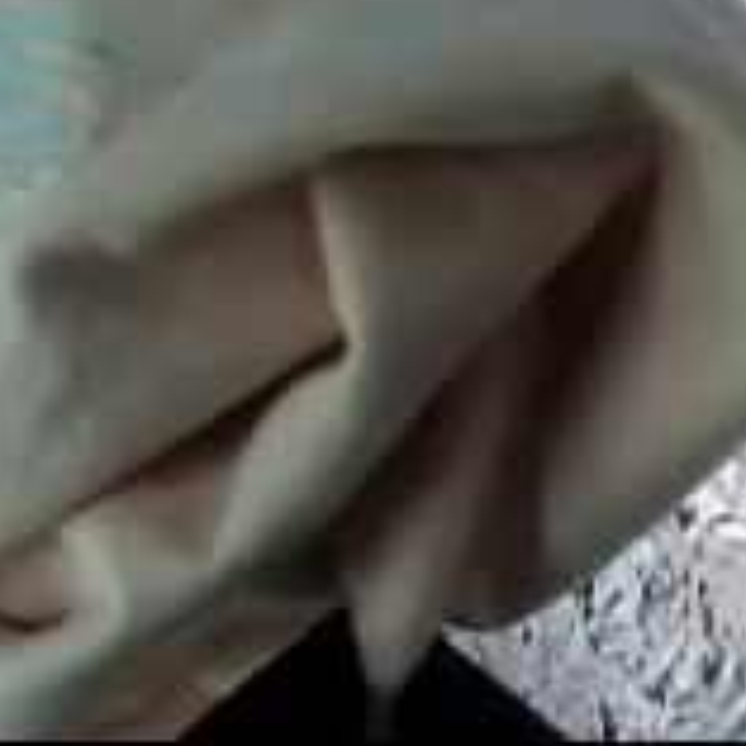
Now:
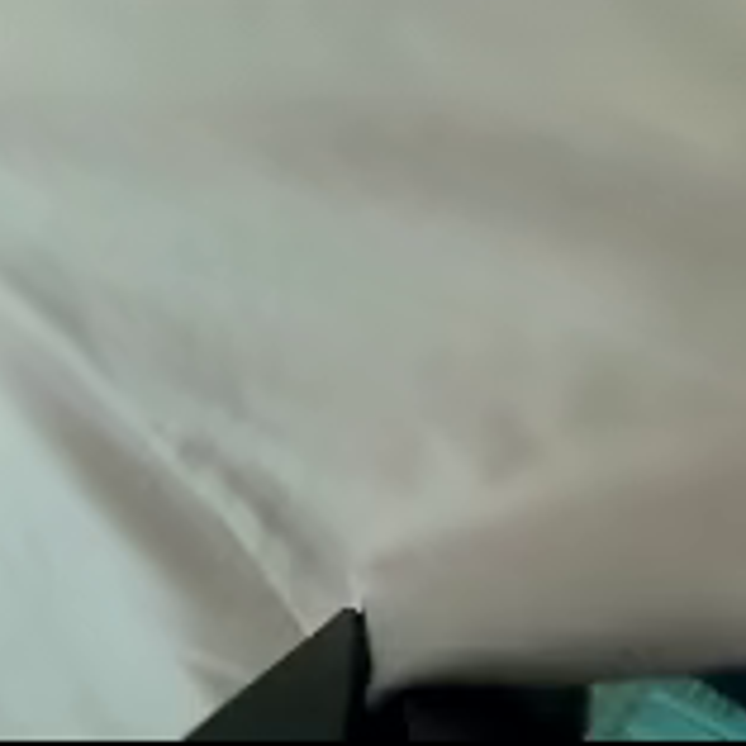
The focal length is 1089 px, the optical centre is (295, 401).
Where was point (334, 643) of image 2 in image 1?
on the gripper
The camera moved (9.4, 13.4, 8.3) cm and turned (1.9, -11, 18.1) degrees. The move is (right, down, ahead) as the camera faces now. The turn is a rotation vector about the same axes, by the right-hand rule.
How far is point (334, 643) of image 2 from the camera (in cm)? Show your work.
Match in image 1: it moves with the camera, so can't triangulate
Depth ≈ 14.6 cm
